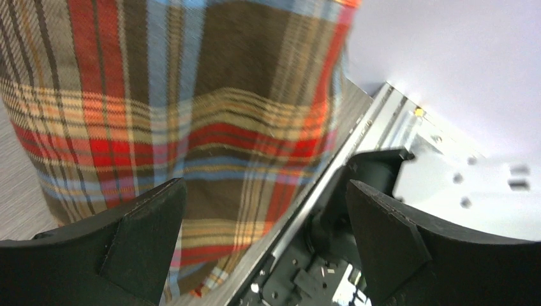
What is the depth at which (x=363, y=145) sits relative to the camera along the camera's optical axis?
1.367 feet

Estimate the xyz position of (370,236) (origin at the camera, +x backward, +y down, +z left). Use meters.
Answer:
(-0.115, 0.034, -0.042)

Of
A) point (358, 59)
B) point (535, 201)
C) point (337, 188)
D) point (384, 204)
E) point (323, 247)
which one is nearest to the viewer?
point (384, 204)

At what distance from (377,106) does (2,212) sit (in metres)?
0.494

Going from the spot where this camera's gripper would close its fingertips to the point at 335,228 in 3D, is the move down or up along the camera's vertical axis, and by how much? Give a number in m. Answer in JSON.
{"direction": "down", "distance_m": 0.042}

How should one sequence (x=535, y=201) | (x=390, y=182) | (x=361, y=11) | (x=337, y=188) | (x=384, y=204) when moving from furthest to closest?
(x=361, y=11) > (x=337, y=188) > (x=390, y=182) > (x=535, y=201) > (x=384, y=204)

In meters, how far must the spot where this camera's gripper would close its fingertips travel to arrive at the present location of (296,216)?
0.194

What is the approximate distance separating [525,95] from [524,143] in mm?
86

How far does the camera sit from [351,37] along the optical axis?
47.9cm

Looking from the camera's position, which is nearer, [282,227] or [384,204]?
[384,204]

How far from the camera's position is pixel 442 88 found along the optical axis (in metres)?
0.449

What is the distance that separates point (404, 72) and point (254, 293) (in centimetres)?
41.7

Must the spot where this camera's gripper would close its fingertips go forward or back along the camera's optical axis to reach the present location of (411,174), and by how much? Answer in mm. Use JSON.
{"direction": "forward", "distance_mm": 49}

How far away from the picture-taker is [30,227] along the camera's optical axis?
0.813 ft

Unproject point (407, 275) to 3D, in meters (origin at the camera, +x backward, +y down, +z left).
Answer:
(-0.085, 0.038, -0.042)

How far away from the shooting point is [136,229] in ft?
0.313

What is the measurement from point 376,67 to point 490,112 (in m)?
0.192

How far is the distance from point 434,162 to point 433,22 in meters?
0.307

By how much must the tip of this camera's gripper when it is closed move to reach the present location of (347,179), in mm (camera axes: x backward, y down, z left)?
(-83, 3, -68)

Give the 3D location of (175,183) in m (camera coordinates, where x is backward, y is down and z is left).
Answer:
(-0.139, 0.015, 0.048)

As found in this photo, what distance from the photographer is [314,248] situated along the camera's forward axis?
311 millimetres

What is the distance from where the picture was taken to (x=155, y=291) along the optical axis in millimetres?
110

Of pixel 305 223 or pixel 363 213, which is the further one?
pixel 305 223

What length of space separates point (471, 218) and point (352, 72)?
388 mm

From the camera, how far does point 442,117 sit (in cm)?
48.0

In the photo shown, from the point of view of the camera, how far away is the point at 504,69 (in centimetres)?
38.4

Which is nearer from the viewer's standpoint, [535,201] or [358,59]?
[535,201]
